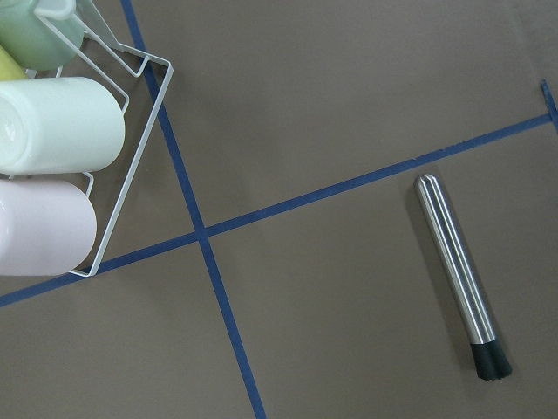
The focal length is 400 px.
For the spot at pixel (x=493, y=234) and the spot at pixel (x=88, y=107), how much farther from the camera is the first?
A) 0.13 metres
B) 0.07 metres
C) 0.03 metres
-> A)
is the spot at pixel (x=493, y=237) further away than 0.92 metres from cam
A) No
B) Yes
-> A)
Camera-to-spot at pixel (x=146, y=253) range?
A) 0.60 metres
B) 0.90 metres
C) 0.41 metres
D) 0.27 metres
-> C)
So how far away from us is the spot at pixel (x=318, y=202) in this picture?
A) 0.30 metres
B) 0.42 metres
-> B)
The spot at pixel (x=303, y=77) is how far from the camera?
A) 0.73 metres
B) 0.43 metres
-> B)
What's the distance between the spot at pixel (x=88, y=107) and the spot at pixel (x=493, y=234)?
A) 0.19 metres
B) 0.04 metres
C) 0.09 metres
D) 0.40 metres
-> D)
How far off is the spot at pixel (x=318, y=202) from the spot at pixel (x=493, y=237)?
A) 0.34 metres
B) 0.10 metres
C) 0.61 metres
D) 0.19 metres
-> D)
